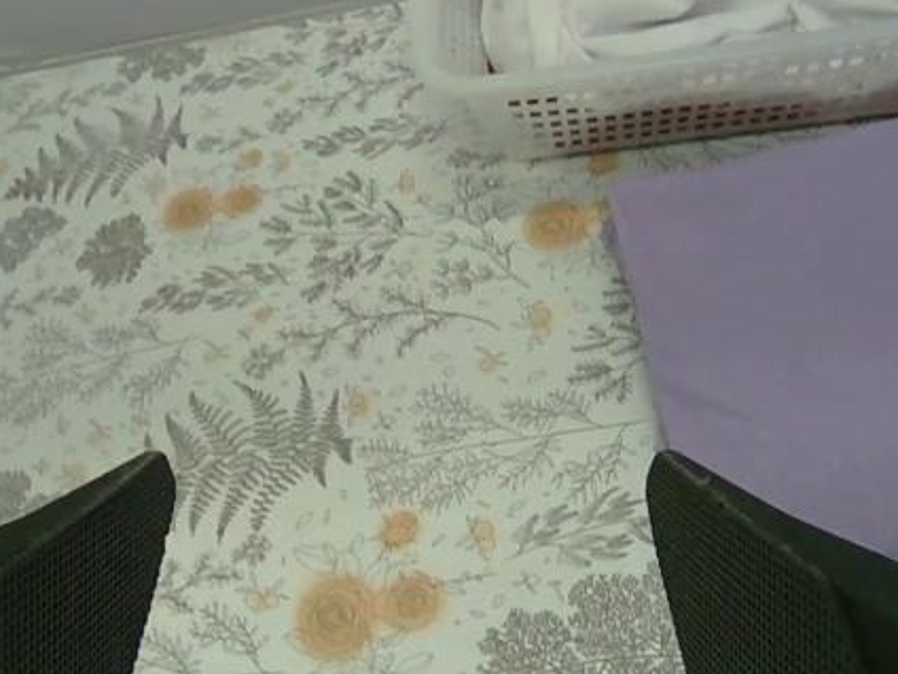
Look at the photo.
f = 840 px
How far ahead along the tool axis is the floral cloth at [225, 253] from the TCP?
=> about 33.9 cm
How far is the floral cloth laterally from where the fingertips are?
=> left 13.0 cm
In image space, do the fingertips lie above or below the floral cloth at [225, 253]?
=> below
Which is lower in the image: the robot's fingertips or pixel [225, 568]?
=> pixel [225, 568]
